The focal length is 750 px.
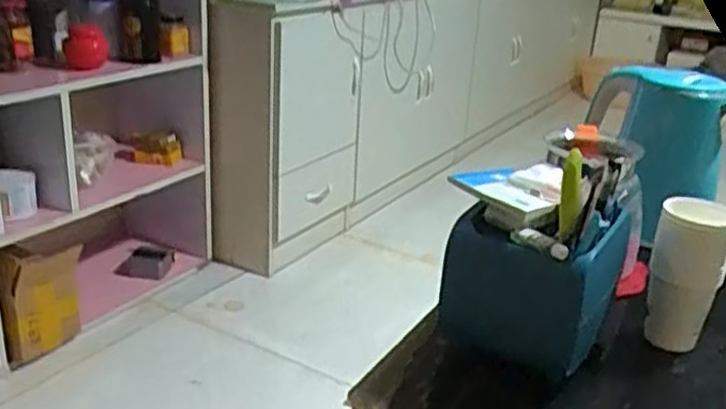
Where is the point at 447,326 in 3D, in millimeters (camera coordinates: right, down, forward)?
(87, 126, 775)

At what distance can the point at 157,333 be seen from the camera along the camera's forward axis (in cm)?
144.5

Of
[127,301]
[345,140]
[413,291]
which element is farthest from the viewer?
[345,140]

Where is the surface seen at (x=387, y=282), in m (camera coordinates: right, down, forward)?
(0.058, 0.186, 1.798)

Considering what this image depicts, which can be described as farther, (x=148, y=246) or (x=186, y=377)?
(x=148, y=246)

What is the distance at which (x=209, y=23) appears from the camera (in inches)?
97.26

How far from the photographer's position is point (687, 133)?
40.88 inches

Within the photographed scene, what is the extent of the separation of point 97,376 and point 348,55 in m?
1.134

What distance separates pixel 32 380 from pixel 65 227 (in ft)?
0.845

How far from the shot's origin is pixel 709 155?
103.0cm

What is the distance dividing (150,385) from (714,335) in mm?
938

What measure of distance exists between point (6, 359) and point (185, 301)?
1.164 feet

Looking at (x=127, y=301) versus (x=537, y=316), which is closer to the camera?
(x=537, y=316)

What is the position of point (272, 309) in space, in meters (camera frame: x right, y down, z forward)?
(-0.195, 0.228, 1.618)

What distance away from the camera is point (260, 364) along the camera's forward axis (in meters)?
1.397

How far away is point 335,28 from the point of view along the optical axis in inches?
80.75

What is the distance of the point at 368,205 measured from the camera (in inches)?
80.28

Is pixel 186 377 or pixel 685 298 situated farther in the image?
pixel 186 377

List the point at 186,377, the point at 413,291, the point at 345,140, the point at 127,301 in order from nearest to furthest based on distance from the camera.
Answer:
1. the point at 186,377
2. the point at 127,301
3. the point at 413,291
4. the point at 345,140

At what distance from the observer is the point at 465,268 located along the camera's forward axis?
0.756 metres

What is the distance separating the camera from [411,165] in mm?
2300

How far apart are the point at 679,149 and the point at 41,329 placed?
1.059 m

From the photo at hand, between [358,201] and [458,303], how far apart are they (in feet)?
4.050
